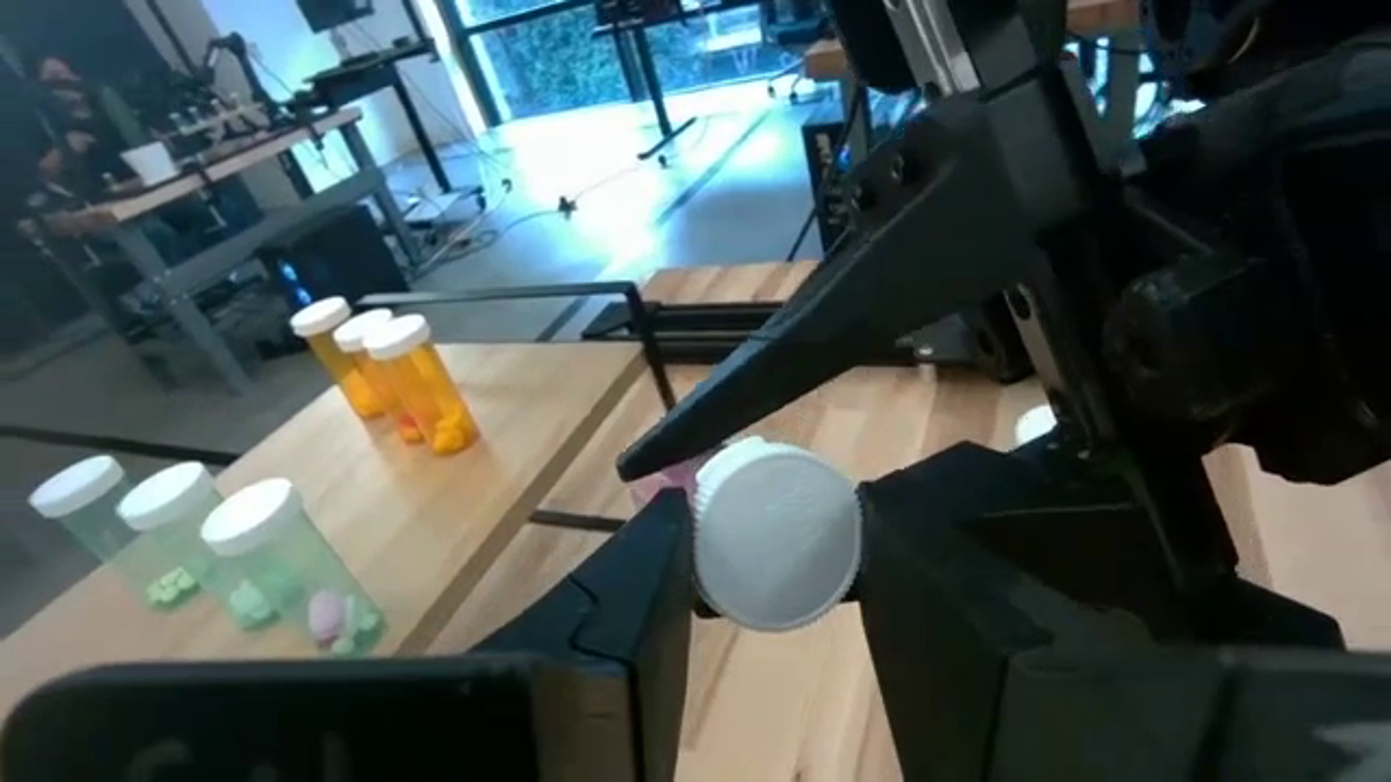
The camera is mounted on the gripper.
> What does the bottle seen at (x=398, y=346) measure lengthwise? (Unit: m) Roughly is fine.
Roughly 0.06 meters.
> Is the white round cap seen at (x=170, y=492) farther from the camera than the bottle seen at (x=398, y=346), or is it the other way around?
It would be the bottle.
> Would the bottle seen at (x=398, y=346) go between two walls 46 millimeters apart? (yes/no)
Yes.
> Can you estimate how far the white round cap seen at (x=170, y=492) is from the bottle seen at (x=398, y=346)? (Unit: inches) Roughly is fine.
It's about 4 inches.
